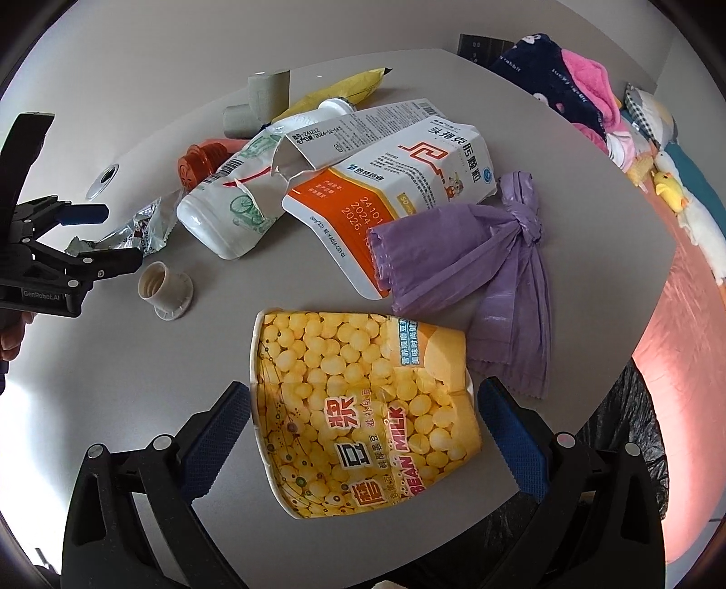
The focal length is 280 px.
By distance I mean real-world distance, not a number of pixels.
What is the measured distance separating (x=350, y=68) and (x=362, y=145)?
269mm

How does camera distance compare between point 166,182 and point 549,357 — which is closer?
point 549,357

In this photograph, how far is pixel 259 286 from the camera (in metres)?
0.148

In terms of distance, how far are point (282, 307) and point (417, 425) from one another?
0.302 feet

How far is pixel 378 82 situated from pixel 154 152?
0.867 ft

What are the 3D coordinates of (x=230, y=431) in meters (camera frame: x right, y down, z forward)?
(-0.050, 0.048, 0.089)

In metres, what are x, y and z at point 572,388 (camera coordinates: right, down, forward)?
(0.120, 0.048, 0.121)

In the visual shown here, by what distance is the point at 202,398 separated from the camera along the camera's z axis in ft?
0.407

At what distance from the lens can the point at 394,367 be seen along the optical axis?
99 millimetres

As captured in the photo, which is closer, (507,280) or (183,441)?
(183,441)

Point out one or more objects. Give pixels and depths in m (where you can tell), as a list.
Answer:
- black trash bag (635, 435)
- crushed yellow bean-milk paper cup (363, 417): 0.091 m
- purple bag (490, 253): 0.124 m

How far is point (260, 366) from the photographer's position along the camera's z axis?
0.347 feet

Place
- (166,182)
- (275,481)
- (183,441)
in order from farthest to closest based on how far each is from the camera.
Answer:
(166,182) → (275,481) → (183,441)

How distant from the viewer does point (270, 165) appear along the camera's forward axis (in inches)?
5.72

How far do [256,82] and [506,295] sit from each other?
0.232 metres

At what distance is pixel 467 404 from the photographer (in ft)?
0.270

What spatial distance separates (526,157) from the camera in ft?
0.628

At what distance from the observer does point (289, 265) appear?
6.00 inches
